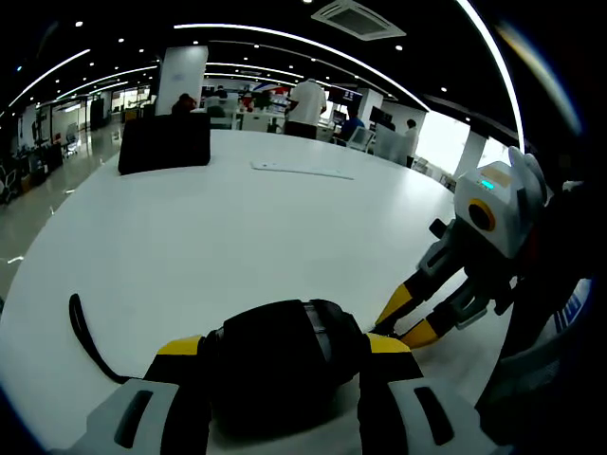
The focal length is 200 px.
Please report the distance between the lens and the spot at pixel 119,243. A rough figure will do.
18 cm
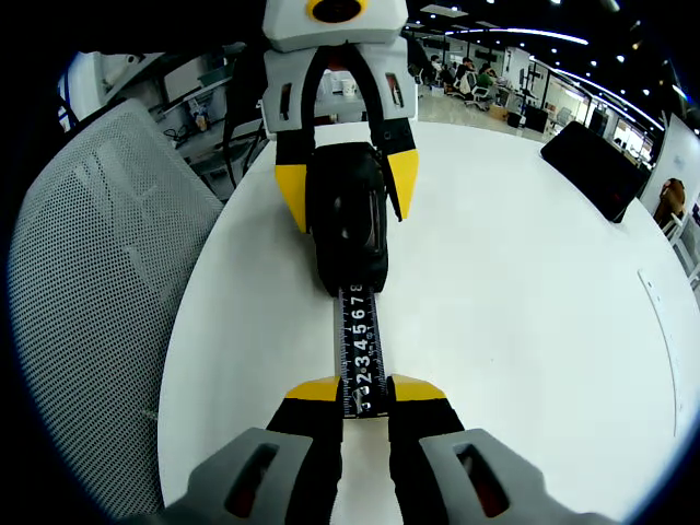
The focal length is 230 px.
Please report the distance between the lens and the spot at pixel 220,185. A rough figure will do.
119 cm
